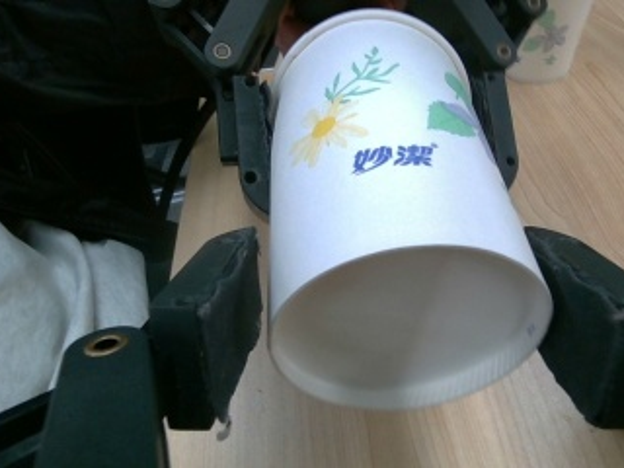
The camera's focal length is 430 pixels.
Q: What's the distance to the cup near (390, 213) from the camera position (mm)? No need to be exact. Just the number.
A: 66
Q: Find the true width of the cup near (390, 213). I need it in mm. No need to be exact. Just the number.
A: 47
Q: I'm curious how long the cup near (390, 213) is. I need it in mm. No need to be exact. Just the number.
A: 88
